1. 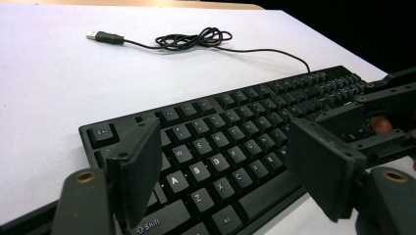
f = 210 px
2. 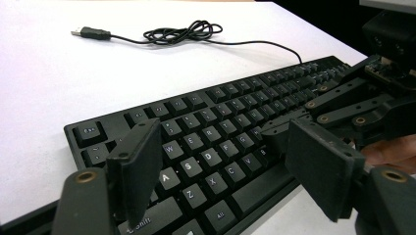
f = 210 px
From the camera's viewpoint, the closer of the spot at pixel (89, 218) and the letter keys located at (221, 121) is the spot at pixel (89, 218).
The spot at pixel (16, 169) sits 145 millimetres from the camera.
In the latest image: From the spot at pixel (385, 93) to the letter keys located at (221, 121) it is 127 millimetres.
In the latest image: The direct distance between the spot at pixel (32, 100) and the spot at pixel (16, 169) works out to 71 millimetres.
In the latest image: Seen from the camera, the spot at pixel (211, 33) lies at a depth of 346 millimetres.
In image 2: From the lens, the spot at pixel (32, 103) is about 185 millimetres away.
